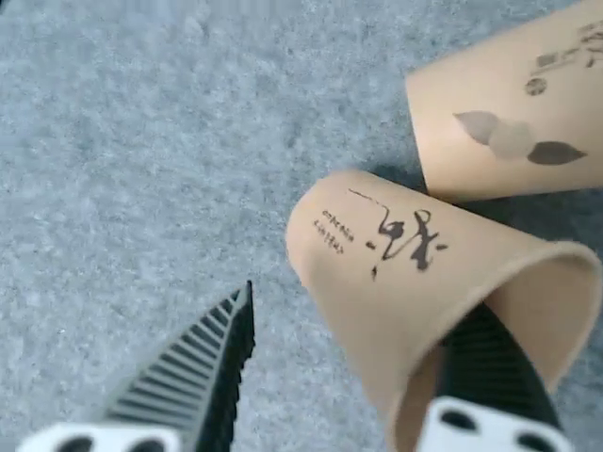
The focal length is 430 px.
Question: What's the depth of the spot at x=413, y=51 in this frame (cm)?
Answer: 19.1 cm.

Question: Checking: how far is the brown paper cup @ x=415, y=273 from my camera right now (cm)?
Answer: 11.1 cm.

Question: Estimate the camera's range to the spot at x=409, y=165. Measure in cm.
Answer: 19.5 cm.

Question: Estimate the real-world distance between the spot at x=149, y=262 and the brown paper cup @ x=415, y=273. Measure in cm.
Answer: 17.9 cm.

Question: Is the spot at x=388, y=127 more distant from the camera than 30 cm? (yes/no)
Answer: No.

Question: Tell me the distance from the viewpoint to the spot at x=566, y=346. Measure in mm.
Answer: 128 mm.

